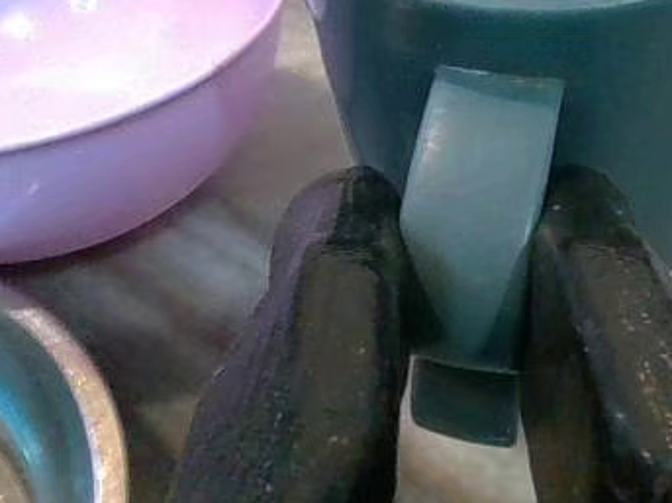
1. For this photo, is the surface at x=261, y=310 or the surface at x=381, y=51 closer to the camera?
The surface at x=261, y=310 is closer.
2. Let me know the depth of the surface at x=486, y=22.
Its depth is about 7.7 cm.
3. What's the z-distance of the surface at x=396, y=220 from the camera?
8.2 cm, roughly.
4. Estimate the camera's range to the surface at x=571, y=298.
6.8 cm or so.
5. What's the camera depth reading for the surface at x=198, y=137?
Around 18.1 cm.
